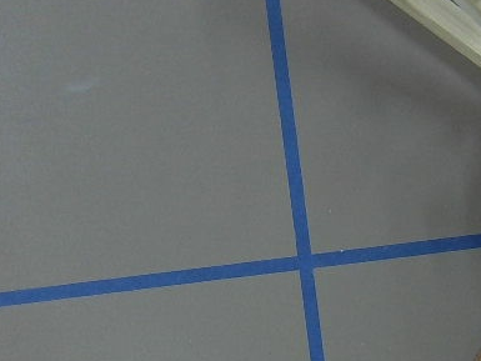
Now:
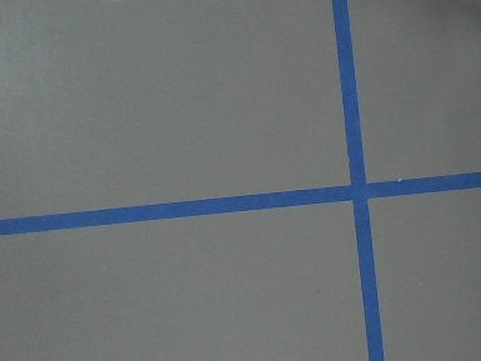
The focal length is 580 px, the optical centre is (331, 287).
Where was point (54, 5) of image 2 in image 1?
[19, 96]
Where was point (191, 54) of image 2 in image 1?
[147, 139]
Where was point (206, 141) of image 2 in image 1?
[164, 219]
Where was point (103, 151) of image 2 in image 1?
[69, 231]
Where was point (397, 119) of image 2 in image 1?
[338, 195]
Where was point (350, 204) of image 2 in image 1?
[297, 273]
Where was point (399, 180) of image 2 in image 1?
[341, 251]
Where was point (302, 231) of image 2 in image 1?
[254, 299]
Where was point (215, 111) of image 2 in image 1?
[171, 192]
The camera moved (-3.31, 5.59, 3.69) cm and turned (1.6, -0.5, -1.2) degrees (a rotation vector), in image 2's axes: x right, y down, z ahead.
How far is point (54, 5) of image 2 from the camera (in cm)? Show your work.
In image 1: (19, 96)
Lens distortion: small
Corrected for the turn = (19, 96) rotated by (-1.6, 0.5, 1.2) degrees = (32, 108)
Parallax in y = 108 − 5 = 103 px
Pixels from centre = 108 − 287 = -179 px
Depth = (focal length × move down − pixels from centre × move ahead) ÷ parallax = (580 × 5.59 − (-179) × 3.69) ÷ 103 = (3242.2 − (-660.51)) ÷ 103 = 3902.71 ÷ 103 = 37.9 cm
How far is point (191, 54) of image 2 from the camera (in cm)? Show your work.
In image 1: (147, 139)
Lens distortion: small
Corrected for the turn = (147, 139) rotated by (-1.6, 0.5, 1.2) degrees = (157, 153)
Parallax in y = 153 − 54 = 99 px
Pixels from centre = 153 − 287 = -134 px
Depth = (focal length × move down − pixels from centre × move ahead) ÷ parallax = (580 × 5.59 − (-134) × 3.69) ÷ 99 = (3242.2 − (-494.46)) ÷ 99 = 3736.66 ÷ 99 = 37.7 cm
